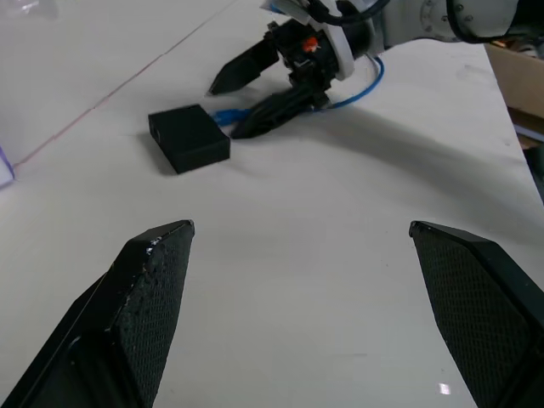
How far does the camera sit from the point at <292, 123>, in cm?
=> 30.3 cm
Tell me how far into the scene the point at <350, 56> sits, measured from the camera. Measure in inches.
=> 11.0 in
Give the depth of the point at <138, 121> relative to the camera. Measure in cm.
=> 27.9 cm
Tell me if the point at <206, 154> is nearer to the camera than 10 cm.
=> no
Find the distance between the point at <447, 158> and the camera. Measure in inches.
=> 12.3 in
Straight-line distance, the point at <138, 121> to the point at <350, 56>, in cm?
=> 18.7 cm
